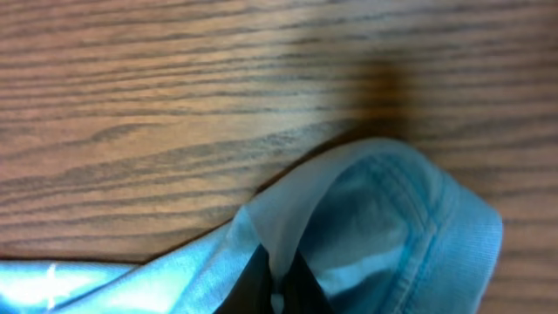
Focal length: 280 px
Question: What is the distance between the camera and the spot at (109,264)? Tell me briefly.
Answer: Maybe 5 in.

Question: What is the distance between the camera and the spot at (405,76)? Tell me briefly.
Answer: Maybe 3 in.

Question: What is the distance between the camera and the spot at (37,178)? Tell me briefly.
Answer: Maybe 5 in.

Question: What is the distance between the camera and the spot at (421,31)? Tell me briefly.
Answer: Maybe 3 in.

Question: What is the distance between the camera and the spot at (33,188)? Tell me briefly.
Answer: Maybe 5 in.

